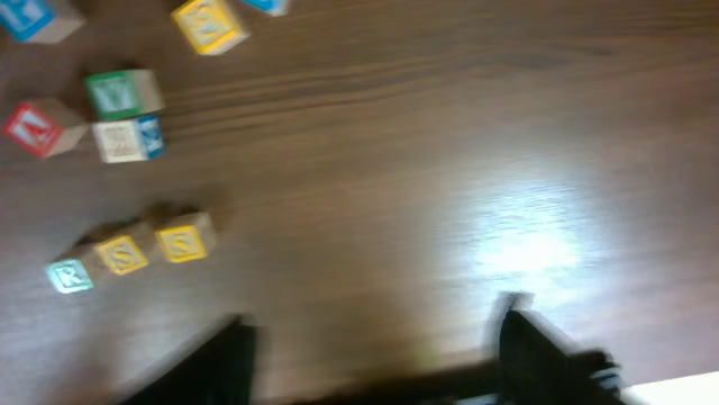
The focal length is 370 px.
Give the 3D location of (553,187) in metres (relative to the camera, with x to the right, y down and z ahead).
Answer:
(0.181, -0.013, 0.333)

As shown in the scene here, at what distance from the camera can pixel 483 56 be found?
29.5 centimetres

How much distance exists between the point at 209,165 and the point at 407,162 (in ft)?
0.558

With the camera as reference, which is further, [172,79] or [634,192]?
[634,192]

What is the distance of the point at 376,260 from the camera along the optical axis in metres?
0.352

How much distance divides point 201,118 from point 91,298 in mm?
215

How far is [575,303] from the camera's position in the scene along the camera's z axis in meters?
0.382

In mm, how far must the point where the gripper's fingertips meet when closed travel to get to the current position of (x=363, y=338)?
309

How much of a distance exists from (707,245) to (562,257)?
14.9 centimetres

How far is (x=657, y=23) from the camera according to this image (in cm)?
28.9

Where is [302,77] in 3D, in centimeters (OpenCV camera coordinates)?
(-4.3, -10.0, 29.4)

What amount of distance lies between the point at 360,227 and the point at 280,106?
0.419 feet

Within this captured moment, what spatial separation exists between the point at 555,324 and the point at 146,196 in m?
0.427

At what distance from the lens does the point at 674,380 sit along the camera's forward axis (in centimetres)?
42.8

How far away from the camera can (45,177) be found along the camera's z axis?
309 mm

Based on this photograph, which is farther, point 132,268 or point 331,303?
point 331,303

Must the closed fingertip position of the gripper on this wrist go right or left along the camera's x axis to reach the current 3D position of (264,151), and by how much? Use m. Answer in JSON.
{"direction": "left", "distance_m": 0.078}

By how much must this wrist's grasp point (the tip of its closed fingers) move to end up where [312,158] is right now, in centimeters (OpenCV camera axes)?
(-3.7, -7.2, 22.0)

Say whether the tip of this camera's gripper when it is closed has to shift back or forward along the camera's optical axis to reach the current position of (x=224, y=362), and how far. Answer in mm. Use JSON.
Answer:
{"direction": "back", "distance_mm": 29}

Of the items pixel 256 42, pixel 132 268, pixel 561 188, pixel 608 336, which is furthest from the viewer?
pixel 608 336

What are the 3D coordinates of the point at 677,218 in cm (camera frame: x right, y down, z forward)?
(31.4, 1.7, 35.2)

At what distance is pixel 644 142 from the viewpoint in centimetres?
32.2

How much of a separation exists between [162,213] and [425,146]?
23.9cm

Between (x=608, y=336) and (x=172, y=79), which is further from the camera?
(x=608, y=336)

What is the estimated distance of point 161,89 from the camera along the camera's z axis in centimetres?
28.8

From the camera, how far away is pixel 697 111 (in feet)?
1.034

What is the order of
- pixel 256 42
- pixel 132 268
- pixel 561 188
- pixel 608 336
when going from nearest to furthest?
1. pixel 256 42
2. pixel 132 268
3. pixel 561 188
4. pixel 608 336
